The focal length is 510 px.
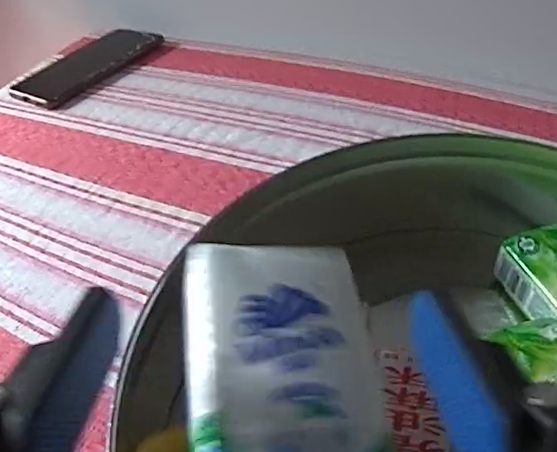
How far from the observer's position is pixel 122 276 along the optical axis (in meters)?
0.256

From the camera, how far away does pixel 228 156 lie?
33.8cm

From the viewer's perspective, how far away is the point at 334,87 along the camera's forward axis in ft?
1.361

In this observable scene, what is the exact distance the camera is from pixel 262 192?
20.6cm

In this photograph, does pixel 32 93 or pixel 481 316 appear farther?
pixel 32 93

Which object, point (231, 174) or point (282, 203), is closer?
point (282, 203)

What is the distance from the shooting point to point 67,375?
89 millimetres

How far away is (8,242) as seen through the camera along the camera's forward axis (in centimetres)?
27.2

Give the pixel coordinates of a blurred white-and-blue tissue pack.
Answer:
(287, 410)

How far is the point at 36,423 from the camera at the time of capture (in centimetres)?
7.5

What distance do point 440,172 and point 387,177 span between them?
0.092 feet

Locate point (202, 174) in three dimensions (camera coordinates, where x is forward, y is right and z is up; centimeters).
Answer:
(32.4, -4.9, 3.3)

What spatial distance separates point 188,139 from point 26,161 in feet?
0.399

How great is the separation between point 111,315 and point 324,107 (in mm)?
310

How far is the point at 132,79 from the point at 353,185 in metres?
0.284

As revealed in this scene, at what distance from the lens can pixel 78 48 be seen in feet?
1.542

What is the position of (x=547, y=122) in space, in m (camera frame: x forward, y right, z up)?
(0.376, 0.226, 0.081)

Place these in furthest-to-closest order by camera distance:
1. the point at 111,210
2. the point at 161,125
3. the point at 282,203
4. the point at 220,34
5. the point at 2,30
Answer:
1. the point at 2,30
2. the point at 220,34
3. the point at 161,125
4. the point at 111,210
5. the point at 282,203

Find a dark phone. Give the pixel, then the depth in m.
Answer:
[84,78], 0.416 m

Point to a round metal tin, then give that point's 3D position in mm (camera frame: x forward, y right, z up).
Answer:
(444, 152), at (234, 80, 34)
